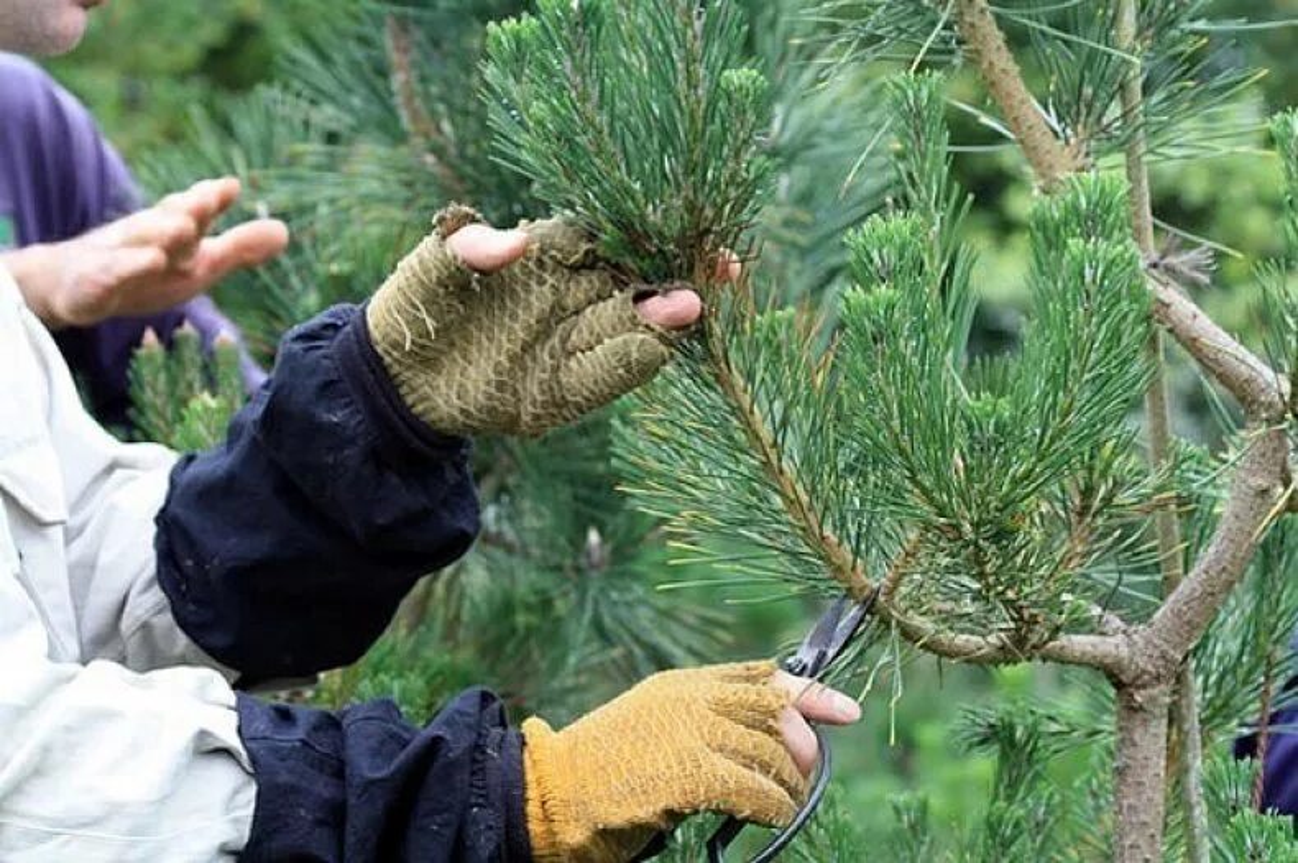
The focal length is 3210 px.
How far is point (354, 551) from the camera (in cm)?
200.0
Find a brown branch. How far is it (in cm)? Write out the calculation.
Position in the image: (856, 574)
Endpoints: (708, 341), (1116, 673)
Apparent span = sqrt((1116 - 708)**2 + (673 - 341)**2) = 526 px
Real span ~ 28.4 cm
Distance = focal length * real span / apparent span = 3210 * 28.4 / 526 = 173.3 cm
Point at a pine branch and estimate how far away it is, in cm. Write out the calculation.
Position in the image: (1218, 556)
Endpoints: (1149, 678), (1284, 431)
Apparent span = sqrt((1284 - 1149)**2 + (678 - 431)**2) = 281 px
Real span ~ 15.4 cm
Distance = focal length * real span / apparent span = 3210 * 15.4 / 281 = 175.9 cm
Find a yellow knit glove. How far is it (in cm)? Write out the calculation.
Position in the image: (511, 334)
Endpoints: (370, 327), (669, 337)
Apparent span = sqrt((669 - 370)**2 + (337 - 327)**2) = 299 px
Real span ~ 16.5 cm
Distance = focal length * real span / apparent span = 3210 * 16.5 / 299 = 177.1 cm
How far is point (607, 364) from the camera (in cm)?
172.7
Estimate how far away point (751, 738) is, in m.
1.724
